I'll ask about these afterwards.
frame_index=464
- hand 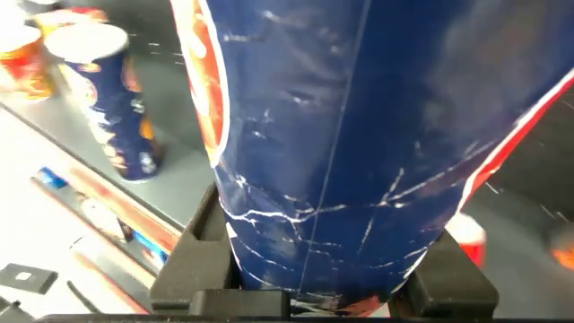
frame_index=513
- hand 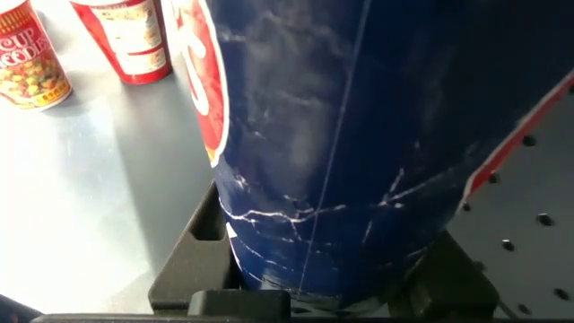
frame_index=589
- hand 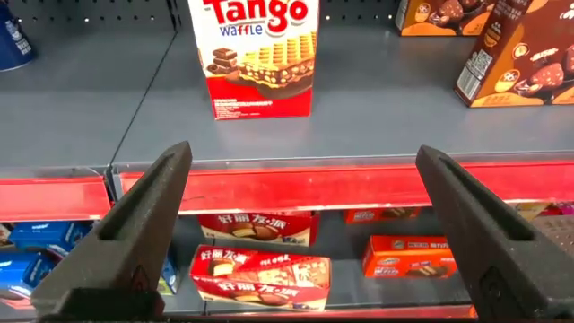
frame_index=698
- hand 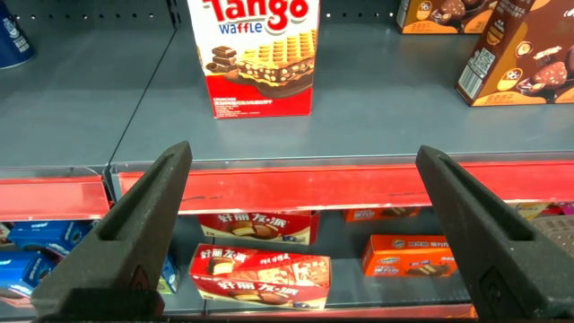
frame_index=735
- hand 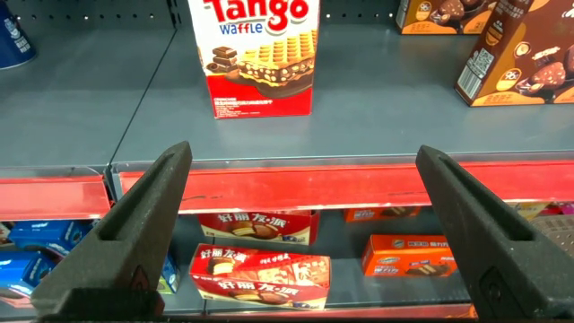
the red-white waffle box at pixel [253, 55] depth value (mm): 230
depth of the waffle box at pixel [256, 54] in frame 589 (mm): 230
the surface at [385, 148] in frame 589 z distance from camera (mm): 254
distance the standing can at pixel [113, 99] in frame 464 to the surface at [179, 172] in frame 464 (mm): 166
